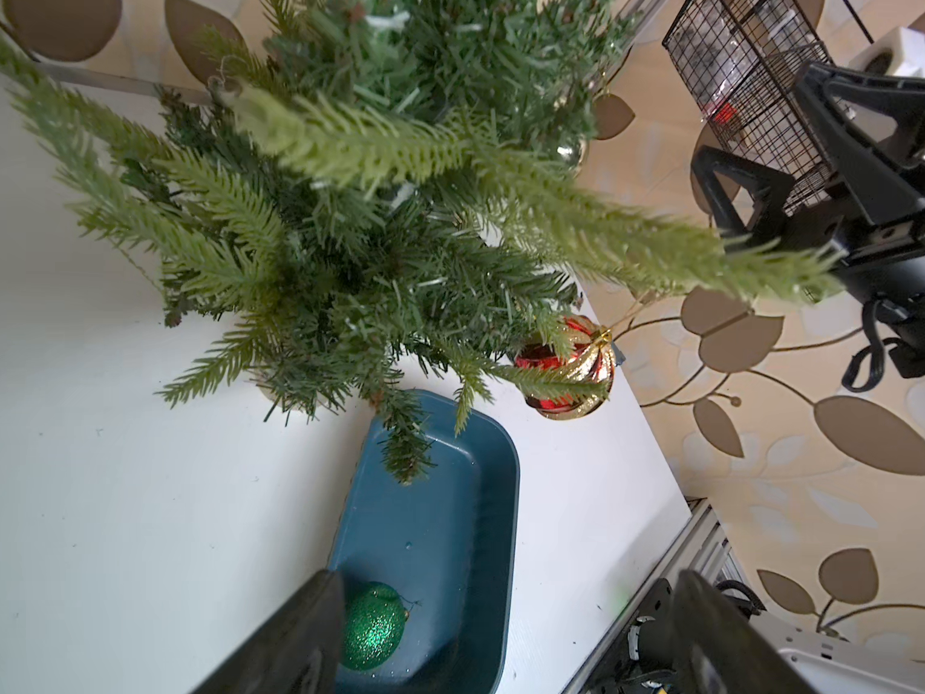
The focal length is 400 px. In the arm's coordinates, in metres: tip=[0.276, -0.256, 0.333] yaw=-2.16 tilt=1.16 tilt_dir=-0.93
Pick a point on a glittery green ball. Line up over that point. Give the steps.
Glittery green ball: pixel (374, 616)
Going straight down, the gripper lands at: (257, 625)
Offset right in the image ≈ 0.072 m
Offset up in the image ≈ 0.006 m
Image right, in the arm's axes = (cos(yaw), sin(yaw)) = (cos(-2.16), sin(-2.16)) = (-0.556, -0.831)
Image up, in the arm's axes = (-sin(yaw), cos(yaw)) = (0.831, -0.556)
Move = offset right × image right + offset up × image up = 0.072 × (-0.556, -0.831) + 0.006 × (0.831, -0.556) = (-0.035, -0.063) m
New position = tip + move = (0.276, -0.256) + (-0.035, -0.063) = (0.241, -0.319) m
Length of the move = √((-0.035)² + (-0.063)²) = 0.072 m
Lined up before the move (within 0.02 m)? 0.072 ≥ 0.02, so no
